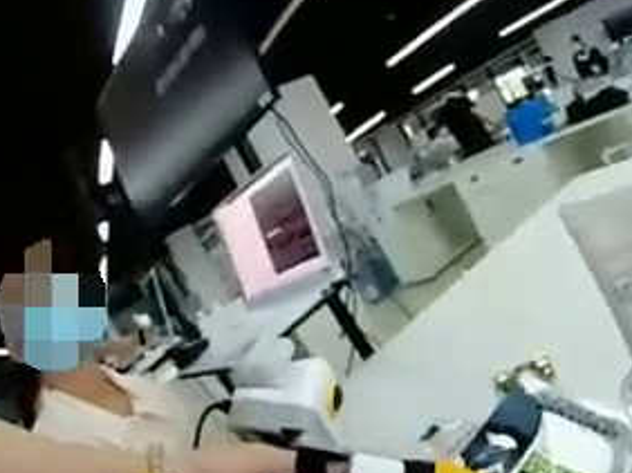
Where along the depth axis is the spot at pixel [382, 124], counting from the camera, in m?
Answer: Estimated at 5.196 metres.
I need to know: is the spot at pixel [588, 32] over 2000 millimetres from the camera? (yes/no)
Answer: Yes
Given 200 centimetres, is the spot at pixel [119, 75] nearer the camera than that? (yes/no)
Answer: Yes
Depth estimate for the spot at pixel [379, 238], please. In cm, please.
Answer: Roughly 403.1 centimetres from the viewpoint.
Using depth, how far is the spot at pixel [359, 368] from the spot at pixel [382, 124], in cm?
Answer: Roughly 472.3 centimetres in a straight line.
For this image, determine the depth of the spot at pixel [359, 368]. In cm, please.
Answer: Around 75.3 centimetres.
